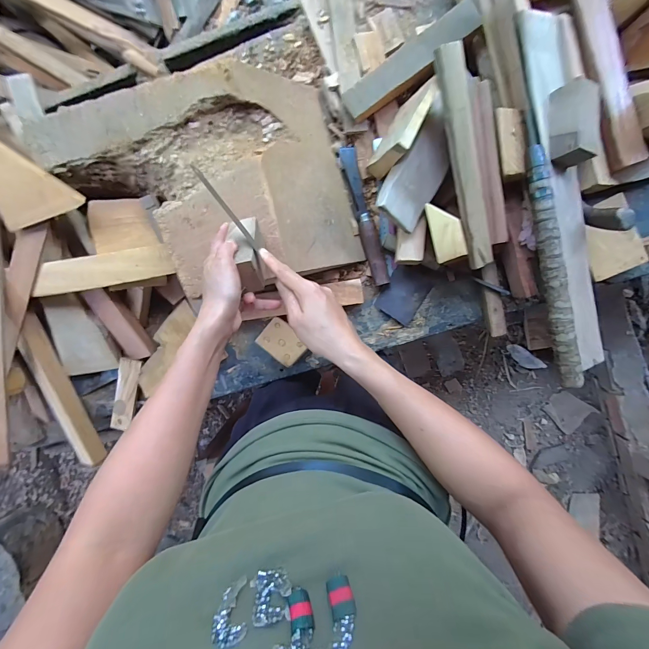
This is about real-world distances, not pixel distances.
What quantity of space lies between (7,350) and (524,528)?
75.7 centimetres

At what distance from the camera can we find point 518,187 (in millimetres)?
559

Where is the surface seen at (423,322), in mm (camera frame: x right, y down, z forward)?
(201, -4, 664)

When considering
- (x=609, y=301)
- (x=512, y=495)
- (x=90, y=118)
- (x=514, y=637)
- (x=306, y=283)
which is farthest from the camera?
(x=609, y=301)

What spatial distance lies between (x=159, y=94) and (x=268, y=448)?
1.716 feet

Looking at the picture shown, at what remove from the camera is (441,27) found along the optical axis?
1.743 feet

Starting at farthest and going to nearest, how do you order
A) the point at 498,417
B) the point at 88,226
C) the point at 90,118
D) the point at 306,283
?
the point at 498,417, the point at 88,226, the point at 90,118, the point at 306,283

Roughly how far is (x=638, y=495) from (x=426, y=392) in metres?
1.54

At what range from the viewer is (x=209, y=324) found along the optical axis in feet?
1.14

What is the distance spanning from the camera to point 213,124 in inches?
19.78

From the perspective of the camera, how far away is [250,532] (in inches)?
7.87

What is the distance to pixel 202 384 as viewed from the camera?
13.25 inches

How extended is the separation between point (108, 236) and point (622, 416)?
5.500ft

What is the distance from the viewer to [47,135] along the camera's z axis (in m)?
0.49

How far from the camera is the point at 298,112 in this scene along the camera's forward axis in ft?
1.83

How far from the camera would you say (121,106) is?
47.6 centimetres

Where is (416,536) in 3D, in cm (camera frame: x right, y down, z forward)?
(5.1, 11.7, 18.1)

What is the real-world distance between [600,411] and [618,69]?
4.002 ft

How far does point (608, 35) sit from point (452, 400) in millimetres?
1101

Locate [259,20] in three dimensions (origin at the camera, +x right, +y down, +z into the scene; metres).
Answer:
(-0.133, -0.624, 0.672)

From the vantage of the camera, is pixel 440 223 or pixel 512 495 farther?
pixel 440 223

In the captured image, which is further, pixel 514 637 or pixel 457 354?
pixel 457 354

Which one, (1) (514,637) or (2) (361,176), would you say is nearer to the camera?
(1) (514,637)
